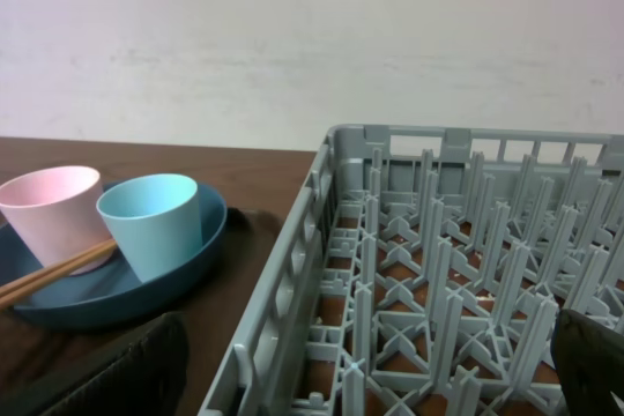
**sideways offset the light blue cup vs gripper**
6.4 inches left

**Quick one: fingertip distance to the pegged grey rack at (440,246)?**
About 7.0 inches

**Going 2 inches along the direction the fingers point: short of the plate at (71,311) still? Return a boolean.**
True

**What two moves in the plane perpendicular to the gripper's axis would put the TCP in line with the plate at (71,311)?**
8.2 inches left, 4.2 inches down

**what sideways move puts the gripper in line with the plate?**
8.2 inches left

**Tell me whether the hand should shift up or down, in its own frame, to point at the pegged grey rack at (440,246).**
Down

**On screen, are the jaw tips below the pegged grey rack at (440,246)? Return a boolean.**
True

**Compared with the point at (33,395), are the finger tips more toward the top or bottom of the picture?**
Top

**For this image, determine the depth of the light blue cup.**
About 11.2 inches

